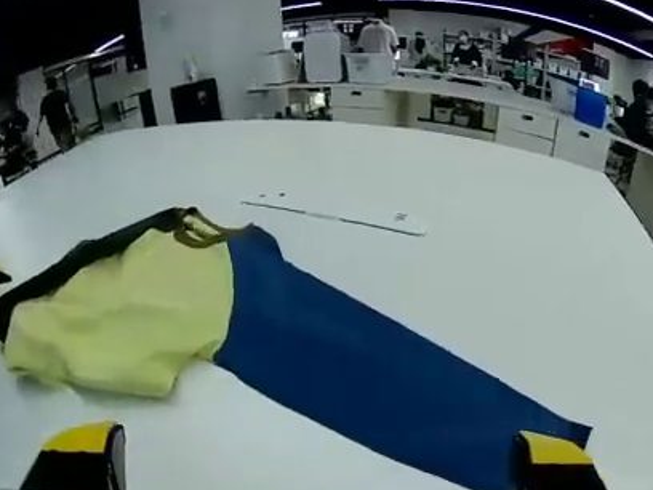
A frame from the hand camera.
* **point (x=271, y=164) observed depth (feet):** 2.3
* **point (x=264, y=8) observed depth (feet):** 8.7
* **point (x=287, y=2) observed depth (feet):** 16.7
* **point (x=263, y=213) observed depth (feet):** 1.7
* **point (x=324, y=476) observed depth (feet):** 0.6
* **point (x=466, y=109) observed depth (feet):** 13.5
